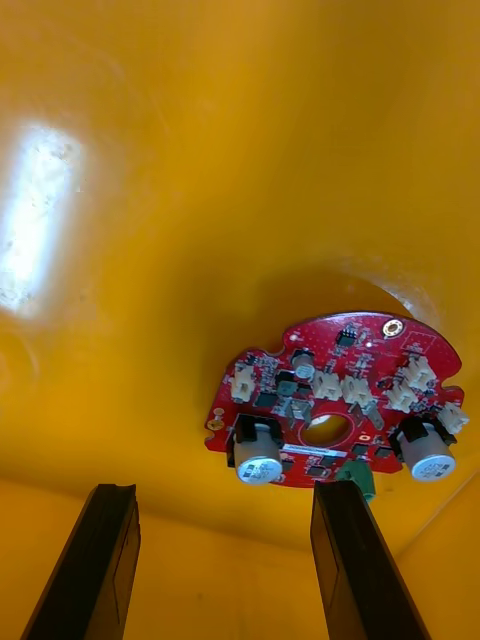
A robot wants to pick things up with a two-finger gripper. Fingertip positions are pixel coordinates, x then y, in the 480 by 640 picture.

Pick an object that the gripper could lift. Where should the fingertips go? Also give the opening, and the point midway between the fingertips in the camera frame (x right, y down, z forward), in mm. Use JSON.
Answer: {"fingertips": [[323, 412], [358, 351]], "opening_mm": 28, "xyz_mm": [37, 25, 132]}

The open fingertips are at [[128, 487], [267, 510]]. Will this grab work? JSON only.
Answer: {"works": false, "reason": "misses"}

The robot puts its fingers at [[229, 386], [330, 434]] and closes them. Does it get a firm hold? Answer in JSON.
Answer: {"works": false, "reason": "slips"}

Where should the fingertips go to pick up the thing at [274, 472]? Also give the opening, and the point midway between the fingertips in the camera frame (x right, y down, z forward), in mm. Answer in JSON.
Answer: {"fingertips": [[200, 436], [300, 455]], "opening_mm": 40, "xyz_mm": [8, 50, 144]}

